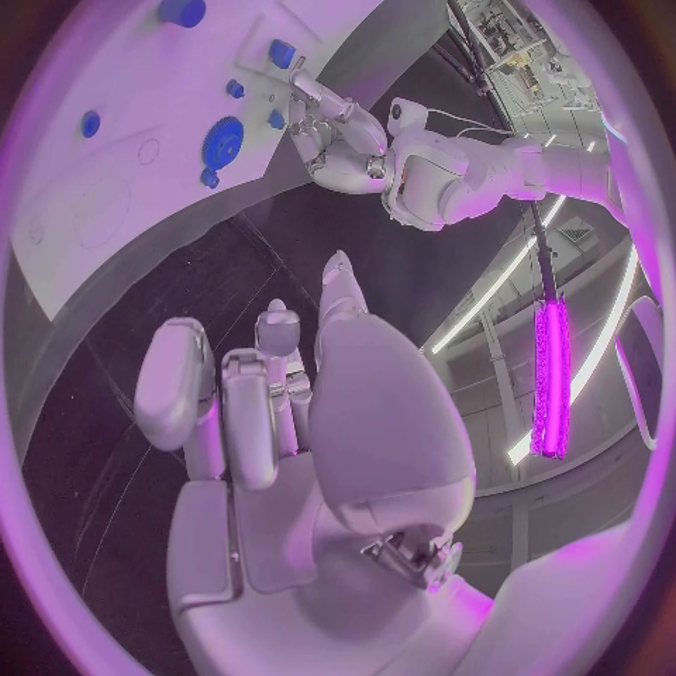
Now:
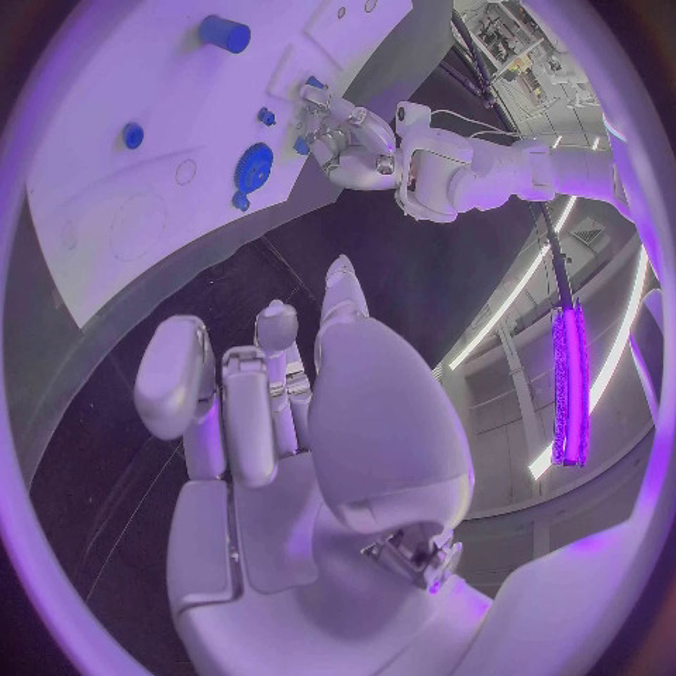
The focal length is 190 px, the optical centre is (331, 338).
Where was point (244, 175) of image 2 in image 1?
[212, 150]
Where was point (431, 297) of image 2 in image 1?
[414, 281]
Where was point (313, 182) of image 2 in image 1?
[290, 158]
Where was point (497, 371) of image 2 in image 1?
[479, 357]
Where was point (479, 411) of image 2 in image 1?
[460, 396]
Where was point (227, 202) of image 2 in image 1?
[195, 179]
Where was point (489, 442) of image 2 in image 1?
[469, 426]
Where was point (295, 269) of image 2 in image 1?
[275, 249]
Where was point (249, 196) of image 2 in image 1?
[219, 173]
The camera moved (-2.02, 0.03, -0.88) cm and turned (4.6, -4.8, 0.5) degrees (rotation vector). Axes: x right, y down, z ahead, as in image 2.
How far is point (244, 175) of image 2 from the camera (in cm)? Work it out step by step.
In image 1: (212, 150)
Lens distortion: too large to triangulate
Depth by eye ≈ 18.8 cm
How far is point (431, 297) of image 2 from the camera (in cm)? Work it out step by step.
In image 1: (414, 281)
Lens distortion: too large to triangulate
Depth by eye ≈ 105.4 cm
